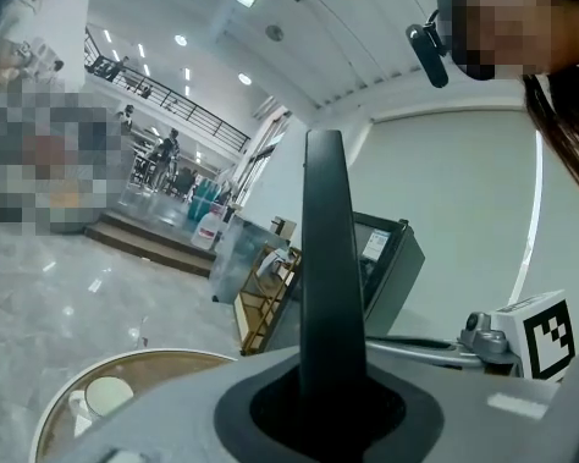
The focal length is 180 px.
The z-distance from the camera to the spot at pixel <445, 137> is 1.19 m.
The real-world distance between the spot at pixel <414, 94> and the spot at pixel <362, 222> is approximately 1.89 m.
The actual distance between the spot at pixel <248, 280> and the spot at pixel <177, 296> is close to 0.63 m.
From the viewpoint of this photo, the spot at pixel <362, 222> is 0.65 m away.
Out of the spot at pixel <177, 296> and the spot at pixel <248, 280>, the one further from the camera is the spot at pixel <248, 280>.
